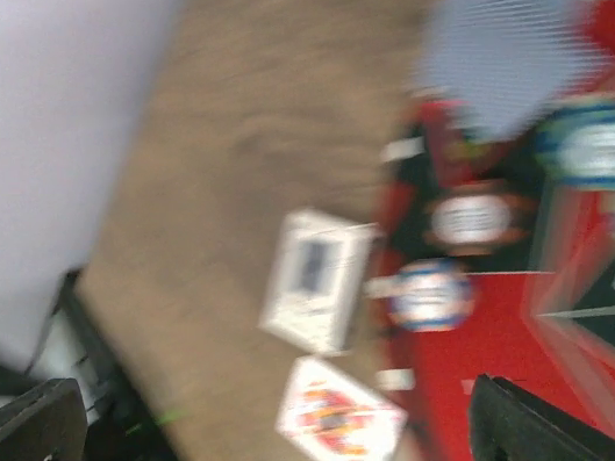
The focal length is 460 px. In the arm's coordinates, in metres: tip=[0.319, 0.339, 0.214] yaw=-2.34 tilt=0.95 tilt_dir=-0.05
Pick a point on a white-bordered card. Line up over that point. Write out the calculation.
White-bordered card: at (338, 420)
Going straight down, the gripper lands at: (530, 367)
Error right in the image ≈ -0.126 m
Error up in the image ≈ -0.041 m
Image right, in the arm's axes = (cos(yaw), sin(yaw)) = (cos(-2.34), sin(-2.34)) = (-0.696, -0.718)
Image up, in the arm's axes = (-sin(yaw), cos(yaw)) = (0.718, -0.696)
Move = error right × image right + error up × image up = -0.126 × (-0.696, -0.718) + (-0.041) × (0.718, -0.696) = (0.058, 0.119) m
Target = tip + move = (0.319, 0.339) + (0.058, 0.119) = (0.377, 0.458) m
Distance to move = √(0.058² + 0.119²) = 0.132 m
Lined up before the move (within 0.02 m)? 0.132 ≥ 0.02, so no
